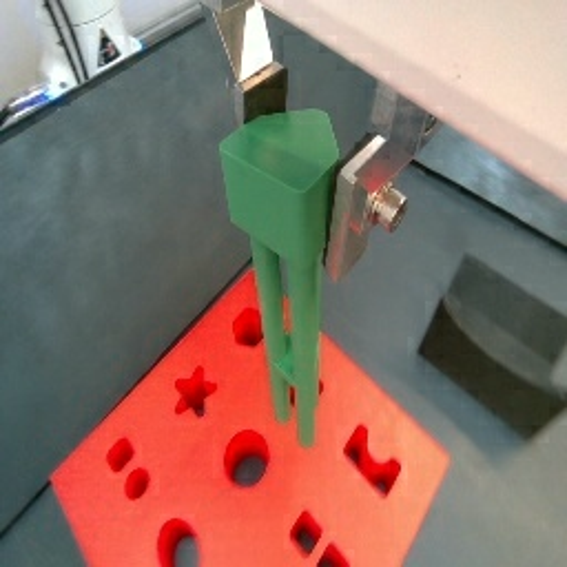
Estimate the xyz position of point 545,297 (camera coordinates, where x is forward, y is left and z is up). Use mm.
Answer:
(413, -324, -11)

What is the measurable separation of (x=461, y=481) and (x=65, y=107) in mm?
458

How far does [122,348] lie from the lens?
0.356 meters

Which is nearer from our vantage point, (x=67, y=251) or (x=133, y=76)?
(x=67, y=251)

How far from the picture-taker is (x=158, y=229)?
1.238 ft

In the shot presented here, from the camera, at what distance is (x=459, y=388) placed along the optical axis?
36.0cm

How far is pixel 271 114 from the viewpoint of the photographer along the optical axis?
13.9cm

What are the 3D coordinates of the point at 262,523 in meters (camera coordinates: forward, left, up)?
(0.259, 0.011, -0.134)

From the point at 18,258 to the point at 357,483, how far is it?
1.072 feet

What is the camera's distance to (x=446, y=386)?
36.2 cm

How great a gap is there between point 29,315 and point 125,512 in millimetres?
162

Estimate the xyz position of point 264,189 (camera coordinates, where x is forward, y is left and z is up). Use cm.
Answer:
(12.9, 0.5, 2.7)

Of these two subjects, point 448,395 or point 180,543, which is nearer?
point 180,543

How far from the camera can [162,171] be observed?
1.249 feet

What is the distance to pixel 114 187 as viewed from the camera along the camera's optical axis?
353 mm

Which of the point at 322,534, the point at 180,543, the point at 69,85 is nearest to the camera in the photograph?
the point at 322,534

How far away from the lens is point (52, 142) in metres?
0.324

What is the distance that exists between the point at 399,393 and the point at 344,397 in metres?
0.088

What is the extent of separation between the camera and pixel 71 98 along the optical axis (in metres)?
0.342

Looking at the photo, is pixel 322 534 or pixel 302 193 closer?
pixel 302 193

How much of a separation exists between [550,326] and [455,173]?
0.210 meters

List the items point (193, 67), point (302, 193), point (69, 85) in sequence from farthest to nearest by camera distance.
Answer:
point (69, 85)
point (193, 67)
point (302, 193)

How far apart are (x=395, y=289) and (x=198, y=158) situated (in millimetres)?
263
